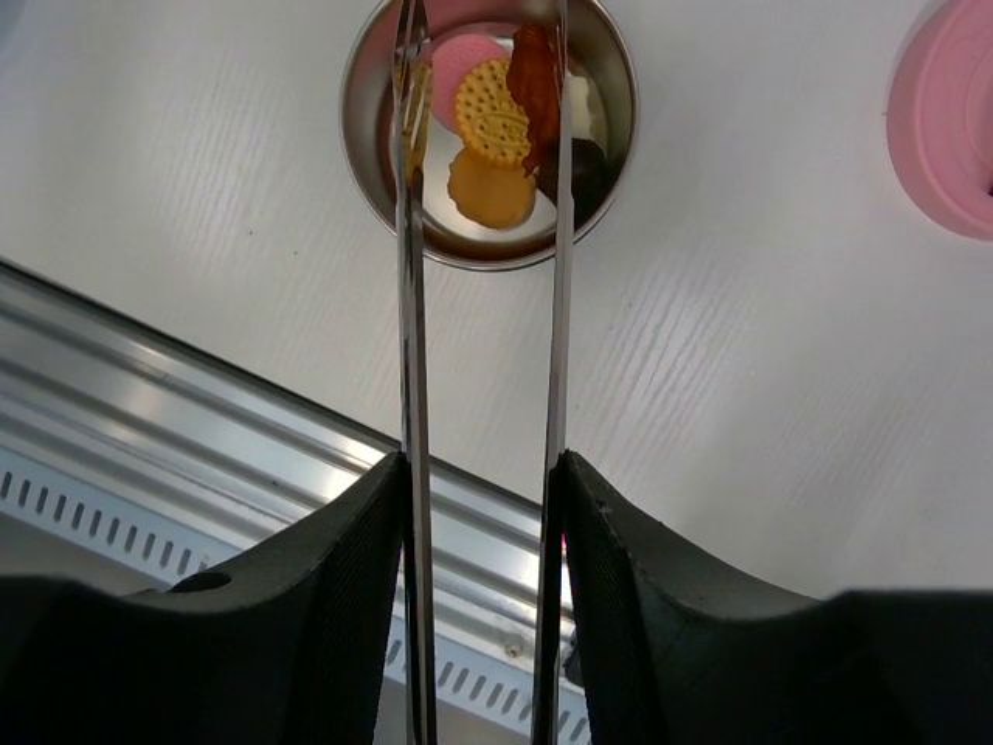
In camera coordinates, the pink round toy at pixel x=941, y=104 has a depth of 26.8 cm.
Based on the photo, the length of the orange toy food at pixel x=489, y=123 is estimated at 4.4 cm.
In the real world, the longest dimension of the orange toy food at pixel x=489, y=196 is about 4.1 cm.
